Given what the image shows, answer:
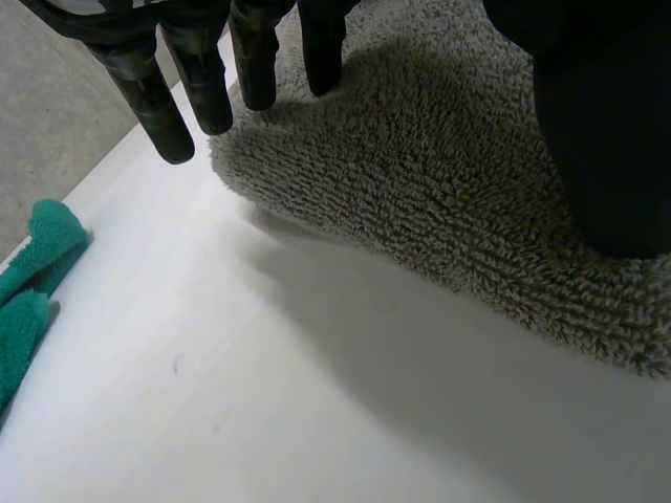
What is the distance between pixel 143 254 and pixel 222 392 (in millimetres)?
161

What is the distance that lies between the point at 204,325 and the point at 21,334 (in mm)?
181

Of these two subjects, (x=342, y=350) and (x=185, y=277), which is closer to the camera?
(x=342, y=350)

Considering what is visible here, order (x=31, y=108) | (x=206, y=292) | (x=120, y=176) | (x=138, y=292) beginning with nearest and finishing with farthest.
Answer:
(x=206, y=292), (x=138, y=292), (x=120, y=176), (x=31, y=108)

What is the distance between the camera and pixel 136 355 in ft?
0.709

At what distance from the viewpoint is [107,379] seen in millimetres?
218

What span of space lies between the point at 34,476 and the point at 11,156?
1.640ft

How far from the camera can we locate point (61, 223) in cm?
33.9

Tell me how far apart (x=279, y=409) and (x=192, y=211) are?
0.598 feet

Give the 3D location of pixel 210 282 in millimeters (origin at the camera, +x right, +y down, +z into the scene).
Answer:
(-67, 15, 220)

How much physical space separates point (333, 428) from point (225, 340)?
7.4 cm

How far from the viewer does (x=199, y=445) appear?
0.511 feet

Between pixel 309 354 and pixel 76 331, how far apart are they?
0.667ft

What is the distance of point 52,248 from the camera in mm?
334

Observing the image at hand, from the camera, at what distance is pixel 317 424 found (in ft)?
0.449

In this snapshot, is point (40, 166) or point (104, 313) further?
point (40, 166)

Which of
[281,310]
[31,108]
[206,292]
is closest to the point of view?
[281,310]

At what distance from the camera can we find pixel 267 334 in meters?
0.173

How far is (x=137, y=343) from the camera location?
222 millimetres

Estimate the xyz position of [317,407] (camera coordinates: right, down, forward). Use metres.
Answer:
(-0.007, 0.052, 0.141)

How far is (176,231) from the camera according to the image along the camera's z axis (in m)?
0.281

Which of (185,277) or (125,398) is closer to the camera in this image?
(125,398)

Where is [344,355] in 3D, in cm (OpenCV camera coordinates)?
(0.3, 3.6, 14.7)
